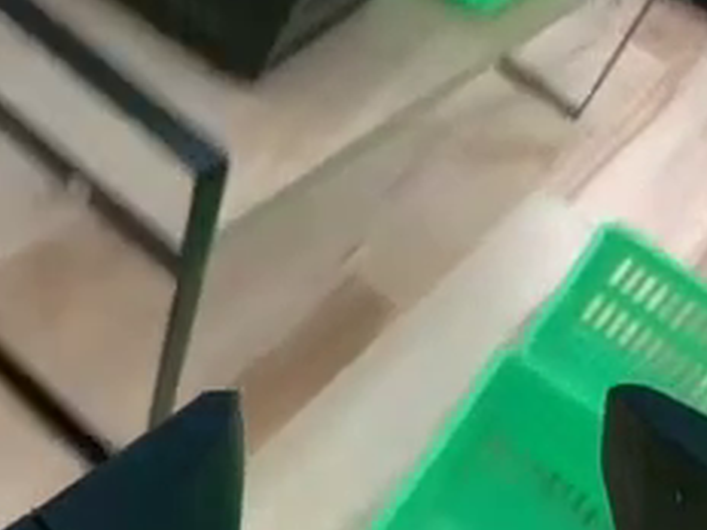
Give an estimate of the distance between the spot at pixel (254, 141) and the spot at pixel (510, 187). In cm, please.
I'd say 29.7 centimeters.
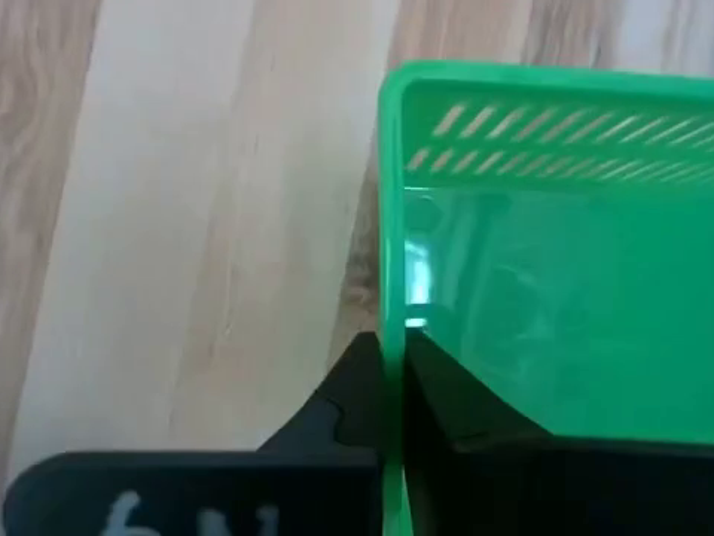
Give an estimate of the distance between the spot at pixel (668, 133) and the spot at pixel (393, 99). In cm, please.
I'd say 8.0 centimeters.
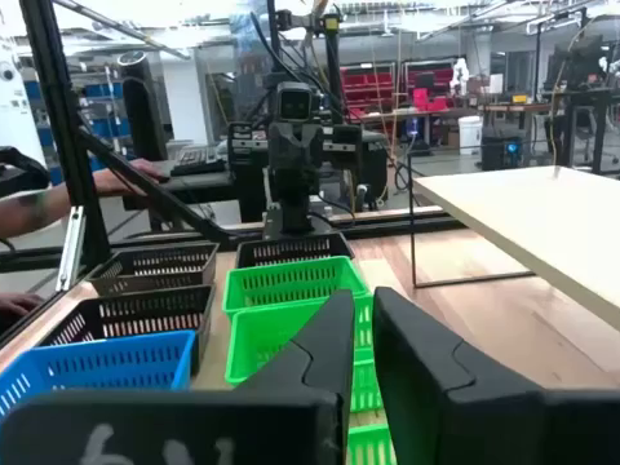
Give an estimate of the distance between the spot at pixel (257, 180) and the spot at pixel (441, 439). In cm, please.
I'd say 114.5 centimeters.
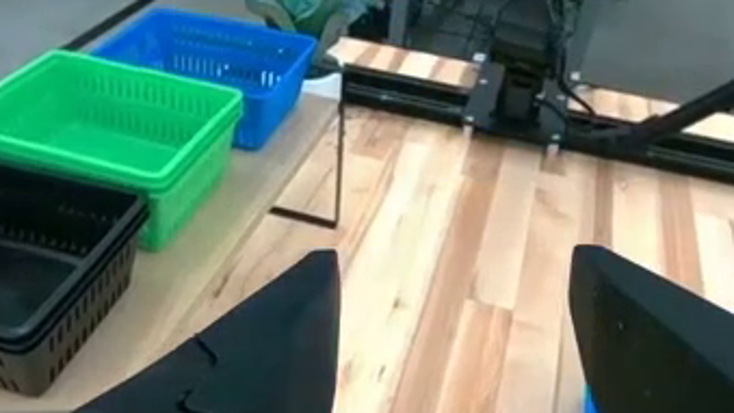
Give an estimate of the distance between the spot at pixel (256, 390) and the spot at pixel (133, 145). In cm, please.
I'd say 47.8 centimeters.
